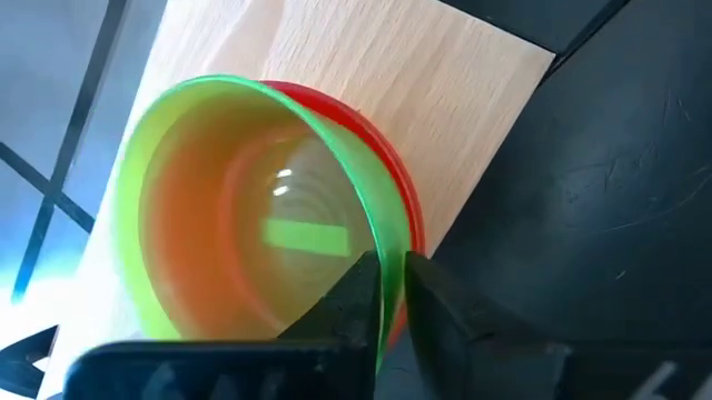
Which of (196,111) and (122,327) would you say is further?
(122,327)

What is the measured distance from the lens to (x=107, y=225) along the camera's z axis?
0.238 meters

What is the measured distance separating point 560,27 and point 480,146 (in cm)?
6.2

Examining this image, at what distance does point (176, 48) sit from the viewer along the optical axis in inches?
7.86

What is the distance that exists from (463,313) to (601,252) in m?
0.172

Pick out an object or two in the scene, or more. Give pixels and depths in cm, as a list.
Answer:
- yellow-green bowl (240, 211): 17.1 cm

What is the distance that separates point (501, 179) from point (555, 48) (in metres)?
0.074

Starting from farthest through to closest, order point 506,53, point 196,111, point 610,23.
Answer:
point 610,23, point 506,53, point 196,111

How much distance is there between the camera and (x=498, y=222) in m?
0.210

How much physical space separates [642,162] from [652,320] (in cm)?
8.6

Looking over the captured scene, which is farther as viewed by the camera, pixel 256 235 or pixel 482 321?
pixel 256 235

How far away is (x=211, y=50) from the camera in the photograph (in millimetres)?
194

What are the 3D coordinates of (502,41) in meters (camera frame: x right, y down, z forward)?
(0.062, -0.070, 0.155)

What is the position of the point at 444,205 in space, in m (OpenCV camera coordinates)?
(0.041, 0.001, 0.173)

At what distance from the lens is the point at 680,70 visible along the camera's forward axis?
0.174 metres

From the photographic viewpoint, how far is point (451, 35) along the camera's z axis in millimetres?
160

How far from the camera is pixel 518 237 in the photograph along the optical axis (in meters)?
0.209

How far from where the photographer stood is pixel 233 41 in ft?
0.624
